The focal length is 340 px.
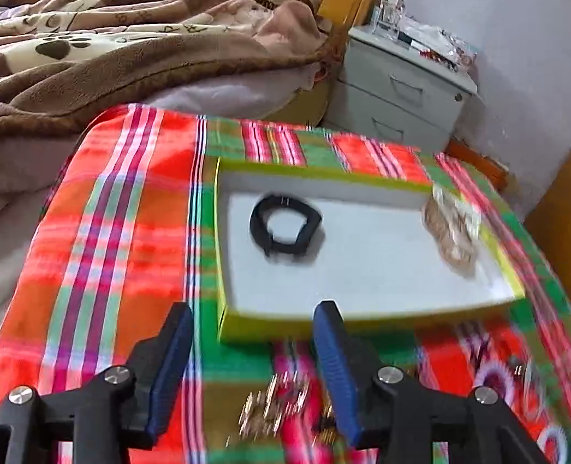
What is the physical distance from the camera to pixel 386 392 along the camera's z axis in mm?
73

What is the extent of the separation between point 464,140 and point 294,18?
2.521ft

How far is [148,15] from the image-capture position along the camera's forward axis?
2.532 feet

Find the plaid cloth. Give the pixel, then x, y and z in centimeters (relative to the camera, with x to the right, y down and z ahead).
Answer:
(104,285), at (-11.6, 3.6, 19.3)

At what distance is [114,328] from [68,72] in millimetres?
388

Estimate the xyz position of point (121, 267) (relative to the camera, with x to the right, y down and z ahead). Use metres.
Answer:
(-0.110, 0.025, 0.207)

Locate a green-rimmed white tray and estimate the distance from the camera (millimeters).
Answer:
(358, 322), 198 millimeters

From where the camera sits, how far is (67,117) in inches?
13.65

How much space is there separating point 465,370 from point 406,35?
1.044 meters

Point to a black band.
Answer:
[284,225]

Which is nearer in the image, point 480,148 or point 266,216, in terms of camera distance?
point 266,216

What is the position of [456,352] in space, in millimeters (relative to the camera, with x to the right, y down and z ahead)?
(138, 96, 231)

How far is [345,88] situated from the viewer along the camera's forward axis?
36.23 inches

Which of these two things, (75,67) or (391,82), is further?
(391,82)

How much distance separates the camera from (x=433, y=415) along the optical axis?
0.066 m

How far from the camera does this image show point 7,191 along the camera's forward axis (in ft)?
0.986

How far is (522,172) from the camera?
119.3 cm

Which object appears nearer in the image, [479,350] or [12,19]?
[479,350]

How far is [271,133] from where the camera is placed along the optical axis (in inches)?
15.16

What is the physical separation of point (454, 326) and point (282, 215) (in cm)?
17.8
